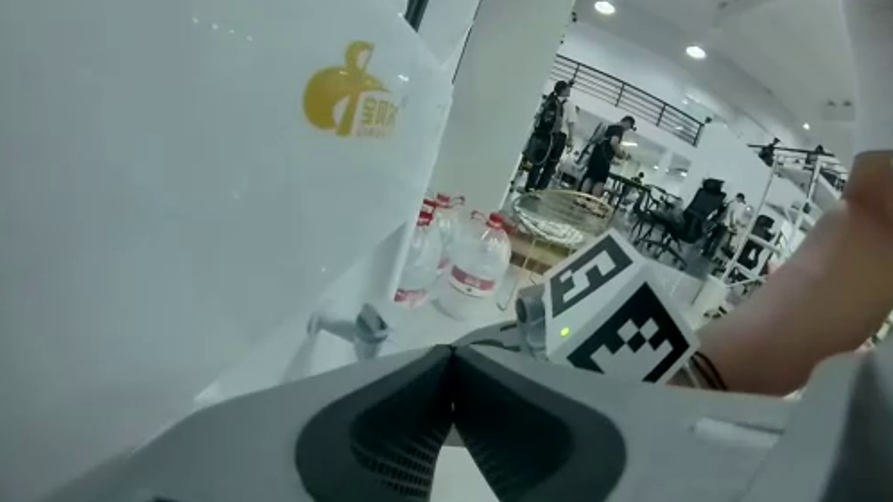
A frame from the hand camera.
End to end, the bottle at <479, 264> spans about 0.504 m.
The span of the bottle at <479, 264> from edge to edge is 0.234 m.
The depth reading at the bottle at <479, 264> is 1.154 m.
